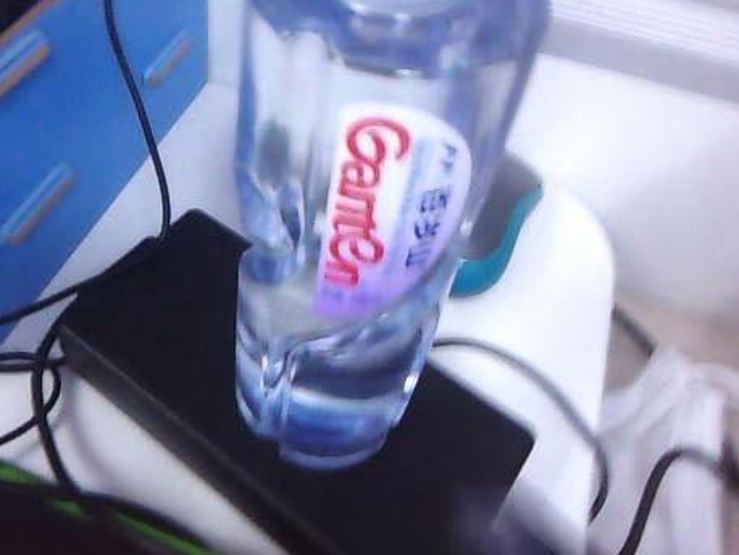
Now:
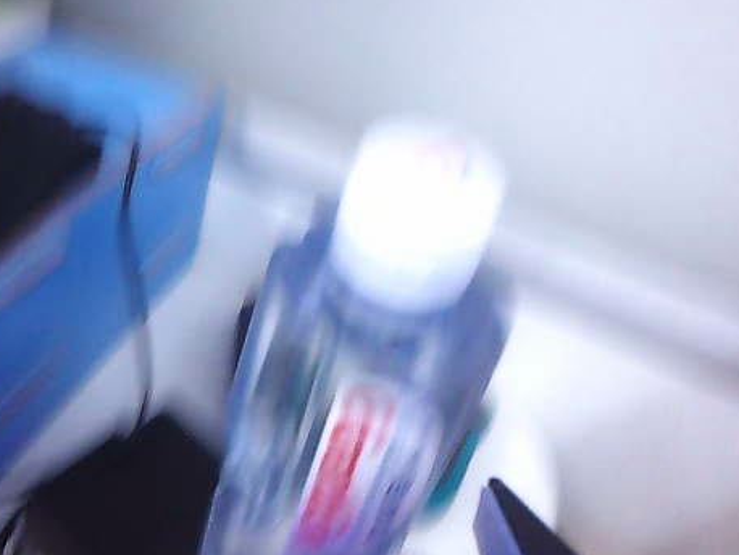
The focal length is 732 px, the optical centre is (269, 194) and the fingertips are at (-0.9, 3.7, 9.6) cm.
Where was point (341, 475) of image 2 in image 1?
[365, 195]
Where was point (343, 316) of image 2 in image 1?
[344, 6]
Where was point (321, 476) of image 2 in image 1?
[342, 202]
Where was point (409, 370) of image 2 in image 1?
[434, 56]
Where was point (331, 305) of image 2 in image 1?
out of view
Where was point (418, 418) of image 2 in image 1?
[449, 112]
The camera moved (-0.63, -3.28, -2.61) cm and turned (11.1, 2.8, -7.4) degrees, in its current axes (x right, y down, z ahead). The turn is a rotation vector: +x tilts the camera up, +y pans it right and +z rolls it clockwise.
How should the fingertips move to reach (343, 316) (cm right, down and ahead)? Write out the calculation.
Match in image 1: (344, 6)
Lens distortion: small
With the camera's turn undone = (344, 6) rotated by (-11.1, -2.8, 7.4) degrees = (320, 160)
Disparity in y = 160 − 316 = -156 px
Pixels from centre = 160 − 194 = -34 px
Depth = (focal length × move down − pixels from centre × move ahead) / disparity = (732 × (-3.28) − (-34) × (-2.61)) / (-156) = (-2400.96 − 88.74) / (-156) = -2489.7 / (-156) = 16.0 cm
Right of the camera = (x − centre x) × depth / focal length = (343 − 269) × 16.0 / 732 = 1.6 cm
Down from the camera = (y − centre y) × depth / focal length = (316 − 194) × 16.0 / 732 = 2.7 cm
From the fingertips = (right, down, depth) − fingertips = (1.6, 2.7, 16.0) − (-0.9, 3.7, 9.6) = (2.5, -1.0, 6.4) cm
Is that point where the fingertips would close? no
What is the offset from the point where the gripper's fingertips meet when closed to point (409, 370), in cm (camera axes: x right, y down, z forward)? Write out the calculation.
Match in image 1: (434, 56)
Lens distortion: small
With the camera's turn undone = (434, 56) rotated by (-11.1, -2.8, 7.4) degrees = (402, 219)
Disparity in y = 219 − 370 = -151 px
Pixels from centre = 219 − 194 = 25 px
Depth = (focal length × move down − pixels from centre × move ahead) / disparity = (732 × (-3.28) − 25 × (-2.61)) / (-151) = (-2400.96 − (-65.25)) / (-151) = -2335.71 / (-151) = 15.5 cm
Right of the camera = (x − centre x) × depth / focal length = (409 − 269) × 15.5 / 732 = 3.0 cm
Down from the camera = (y − centre y) × depth / focal length = (370 − 194) × 15.5 / 732 = 3.7 cm
From the fingertips = (right, down, depth) − fingertips = (3.0, 3.7, 15.5) − (-0.9, 3.7, 9.6) = (3.9, 0.0, 5.9) cm
Is that point where the fingertips would close? no
